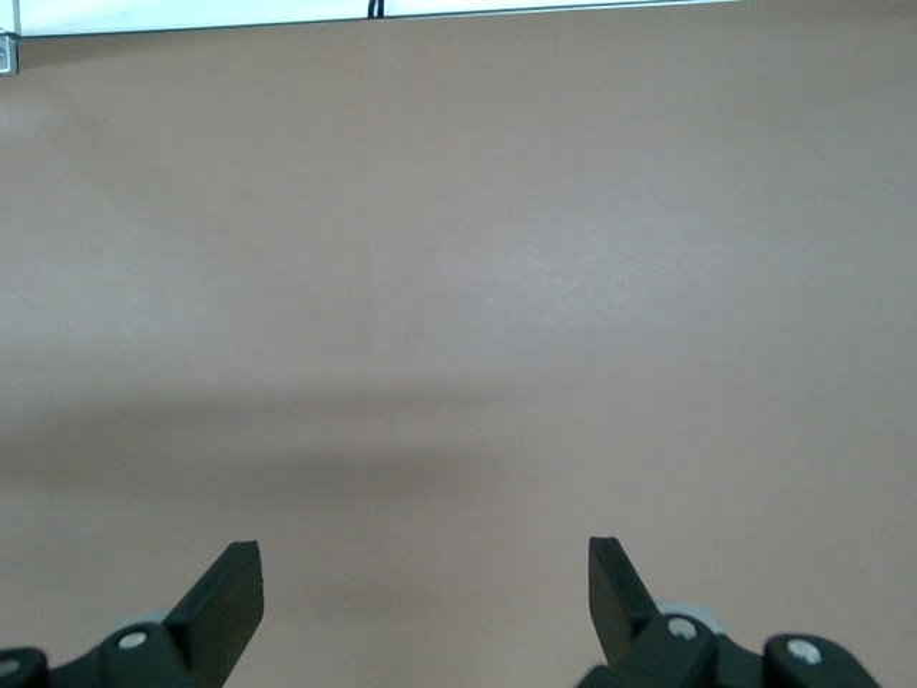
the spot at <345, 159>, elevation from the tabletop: 0 millimeters
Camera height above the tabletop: 617 millimeters
